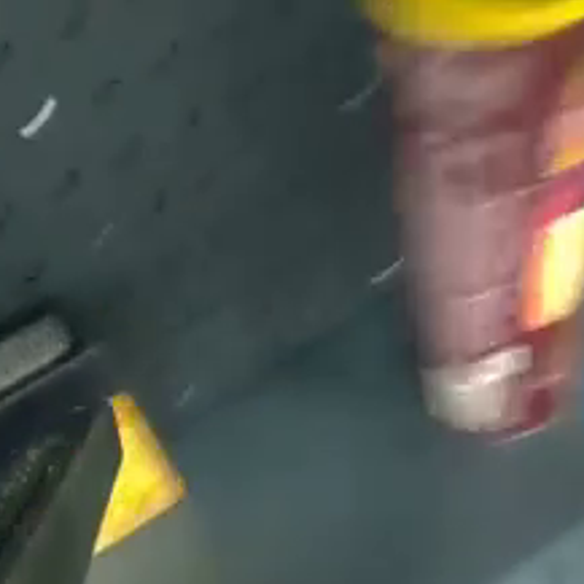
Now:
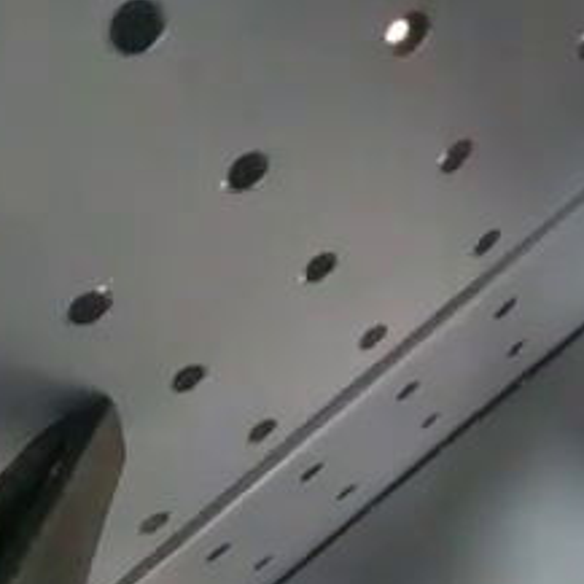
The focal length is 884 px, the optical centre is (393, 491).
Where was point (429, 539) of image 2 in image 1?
[300, 385]
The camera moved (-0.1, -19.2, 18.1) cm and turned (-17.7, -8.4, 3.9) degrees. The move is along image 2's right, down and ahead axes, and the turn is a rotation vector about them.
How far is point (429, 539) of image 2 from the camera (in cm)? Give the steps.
In image 1: (300, 385)
Lens distortion: small
Without the rotation = (300, 385) rotated by (17.7, 8.4, -3.9) degrees = (411, 92)
Parallax in y = 92 - 539 = -447 px
Pixels from centre = 92 - 491 = -399 px
Depth = (focal length × move down - pixels from centre × move ahead) / parallax = (884 × (-19.2) - (-399) × 18.1) / (-447) = (-16972.8 - (-7221.9)) / (-447) = -9750.9 / (-447) = 21.8 cm
